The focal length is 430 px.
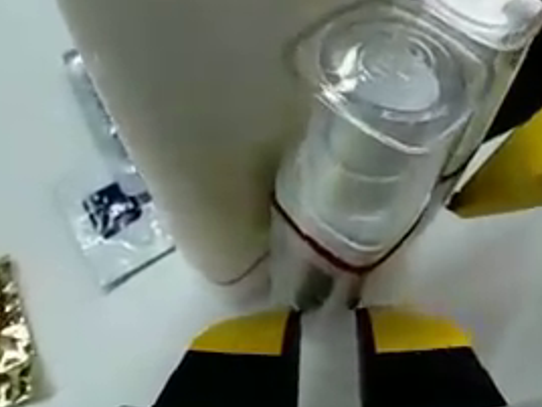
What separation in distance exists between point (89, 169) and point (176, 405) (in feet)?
0.477

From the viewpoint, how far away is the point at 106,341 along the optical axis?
6.04 inches

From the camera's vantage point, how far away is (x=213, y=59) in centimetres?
6.2

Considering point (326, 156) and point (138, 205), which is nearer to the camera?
point (326, 156)

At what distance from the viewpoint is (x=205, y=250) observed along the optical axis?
0.370 ft

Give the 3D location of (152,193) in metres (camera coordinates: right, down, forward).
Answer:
(-0.025, -0.002, 0.088)

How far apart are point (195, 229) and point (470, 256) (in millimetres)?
127

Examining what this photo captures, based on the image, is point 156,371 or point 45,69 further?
point 45,69

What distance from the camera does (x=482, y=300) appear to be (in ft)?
0.531

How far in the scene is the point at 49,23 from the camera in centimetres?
24.5

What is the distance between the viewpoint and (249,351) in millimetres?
92

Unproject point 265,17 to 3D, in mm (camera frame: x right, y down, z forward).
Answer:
(-1, -30, 65)

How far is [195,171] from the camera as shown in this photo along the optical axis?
0.266 ft

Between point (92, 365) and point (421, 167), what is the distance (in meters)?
0.144

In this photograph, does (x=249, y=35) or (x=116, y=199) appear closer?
(x=249, y=35)

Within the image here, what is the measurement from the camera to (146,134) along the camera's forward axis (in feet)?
0.224

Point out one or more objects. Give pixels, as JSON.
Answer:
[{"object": "small clear-capped bottle", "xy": [379, 138]}]

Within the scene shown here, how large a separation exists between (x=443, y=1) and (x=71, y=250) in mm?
167
